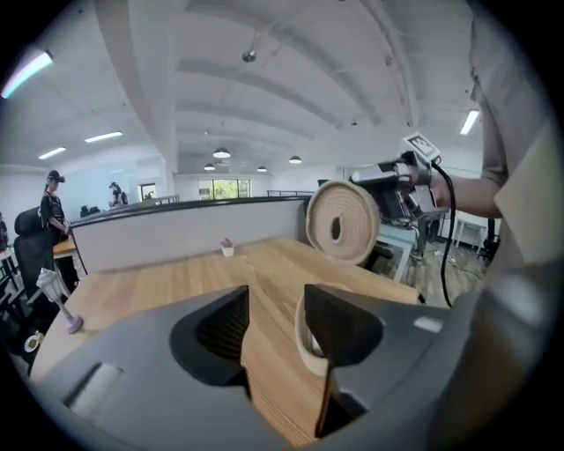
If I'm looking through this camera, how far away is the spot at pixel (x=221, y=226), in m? It's roughly 0.700 m from the lens.
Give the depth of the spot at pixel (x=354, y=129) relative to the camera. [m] Roughly 3.974 m.
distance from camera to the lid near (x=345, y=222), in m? 0.244 m or so.
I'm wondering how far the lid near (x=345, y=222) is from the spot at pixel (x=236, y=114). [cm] About 496.3 cm, straight-line.
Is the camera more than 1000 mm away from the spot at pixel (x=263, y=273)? no
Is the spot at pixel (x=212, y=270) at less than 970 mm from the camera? yes
